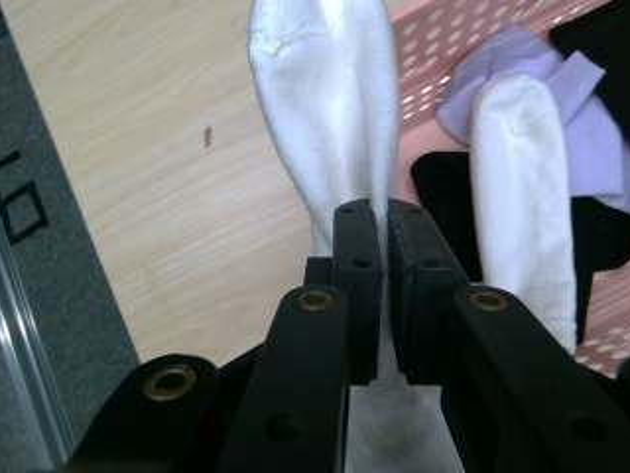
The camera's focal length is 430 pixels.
### From where the camera is, is the white sock at pixel <331, 109> the more distant one compared to the lilac cloth at pixel <573, 109>?
No

### How far off is the spot at pixel <591, 115> from whoever took this picture, in mm? Number only.
249

### Distance to the spot at pixel <81, 152> exceeds distance to the spot at pixel <499, 205> by how much, in mm? Number only.
103

